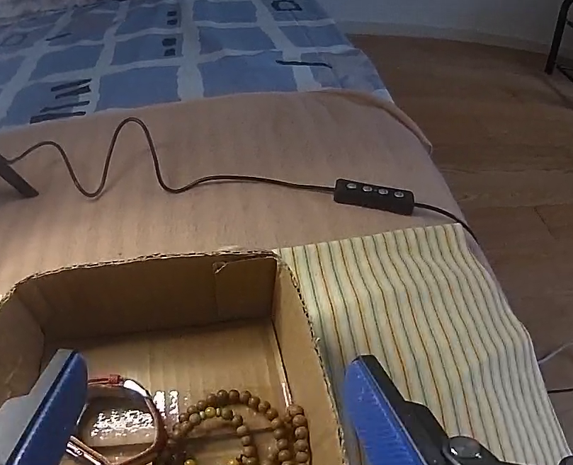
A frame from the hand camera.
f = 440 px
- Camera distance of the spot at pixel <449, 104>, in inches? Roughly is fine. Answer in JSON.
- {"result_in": 47}
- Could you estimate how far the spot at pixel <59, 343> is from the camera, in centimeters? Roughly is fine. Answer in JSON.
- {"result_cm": 25}
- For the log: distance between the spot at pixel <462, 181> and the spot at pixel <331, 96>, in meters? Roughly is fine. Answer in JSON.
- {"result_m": 0.57}
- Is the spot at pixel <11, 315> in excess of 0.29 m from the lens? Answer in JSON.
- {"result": false}
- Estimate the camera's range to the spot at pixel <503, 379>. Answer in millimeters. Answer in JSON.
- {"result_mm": 259}
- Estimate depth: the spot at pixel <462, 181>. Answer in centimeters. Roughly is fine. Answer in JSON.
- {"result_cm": 95}
